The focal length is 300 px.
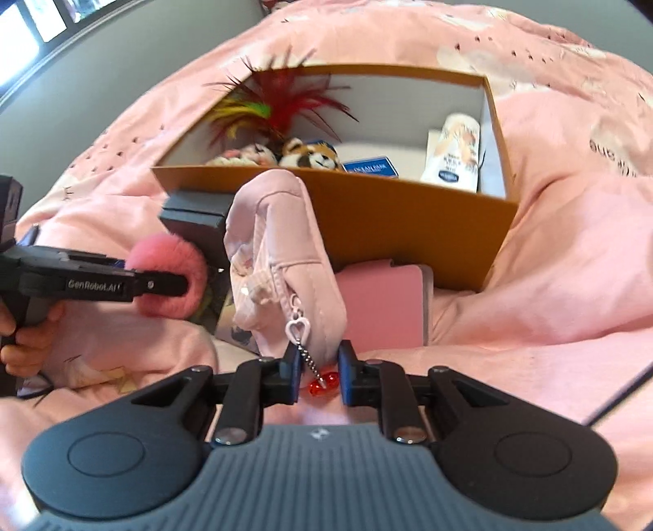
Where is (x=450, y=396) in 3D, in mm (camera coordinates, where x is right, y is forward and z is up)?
(32, 67, -33)

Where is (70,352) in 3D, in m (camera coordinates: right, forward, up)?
(-0.204, 0.172, -0.070)

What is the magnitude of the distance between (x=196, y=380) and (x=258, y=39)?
3.075 ft

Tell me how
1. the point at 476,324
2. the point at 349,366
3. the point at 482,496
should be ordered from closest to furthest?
the point at 482,496 < the point at 349,366 < the point at 476,324

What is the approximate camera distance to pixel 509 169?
169 mm

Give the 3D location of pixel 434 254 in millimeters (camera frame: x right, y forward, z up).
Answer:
(79, 207, 8)

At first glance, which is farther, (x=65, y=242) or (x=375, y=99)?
(x=375, y=99)

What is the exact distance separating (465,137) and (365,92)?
129 millimetres

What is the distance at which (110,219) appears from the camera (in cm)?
28.3

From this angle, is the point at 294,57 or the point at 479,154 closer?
the point at 479,154

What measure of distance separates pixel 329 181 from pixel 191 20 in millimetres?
1680

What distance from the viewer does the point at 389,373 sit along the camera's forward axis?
0.271 ft

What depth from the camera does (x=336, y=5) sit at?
746mm

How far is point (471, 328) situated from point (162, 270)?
9.16 inches

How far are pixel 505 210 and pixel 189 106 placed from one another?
22.38 inches

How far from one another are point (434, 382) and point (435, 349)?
0.12 meters

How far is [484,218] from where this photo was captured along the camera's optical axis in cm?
16.4

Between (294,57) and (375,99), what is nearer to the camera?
(375,99)

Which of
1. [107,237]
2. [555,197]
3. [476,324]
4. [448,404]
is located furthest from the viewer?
[107,237]

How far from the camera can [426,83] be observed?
282 millimetres

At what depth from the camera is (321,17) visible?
46.6cm

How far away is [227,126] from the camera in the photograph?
293mm

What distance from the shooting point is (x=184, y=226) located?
226 millimetres
